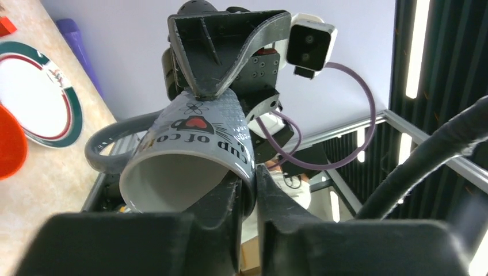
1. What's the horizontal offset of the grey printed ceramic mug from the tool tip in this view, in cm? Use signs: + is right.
-2.3
